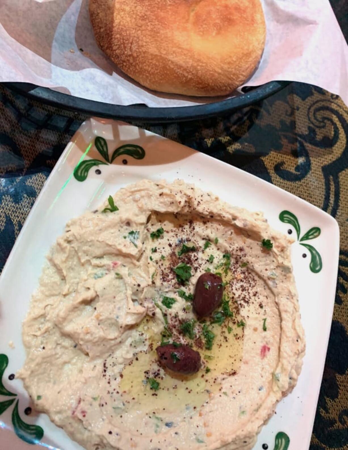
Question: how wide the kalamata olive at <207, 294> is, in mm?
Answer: Close to 16 millimeters.

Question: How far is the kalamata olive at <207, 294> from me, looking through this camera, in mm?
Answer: 322 millimeters, roughly.

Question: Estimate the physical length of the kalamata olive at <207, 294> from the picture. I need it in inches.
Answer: Looks like 1.0 inches.

